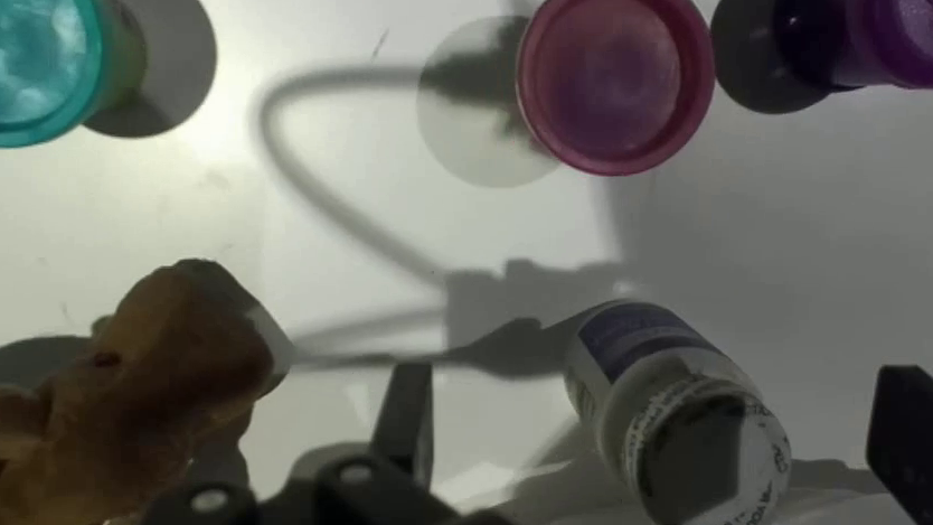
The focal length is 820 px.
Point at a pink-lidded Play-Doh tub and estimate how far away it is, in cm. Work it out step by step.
Pixel: (613, 72)
Edges: (517, 72), (714, 72)
Span in the image = 714 − 517 = 197 px
Physical span ≈ 5.0 cm
Depth = focal length × physical span ÷ span in the image = 820 × 5.0 ÷ 197 = 20.8 cm
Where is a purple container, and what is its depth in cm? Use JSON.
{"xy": [905, 0], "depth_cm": 20.7}
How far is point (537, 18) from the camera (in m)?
0.200
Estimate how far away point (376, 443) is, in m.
0.127
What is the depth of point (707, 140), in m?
0.269
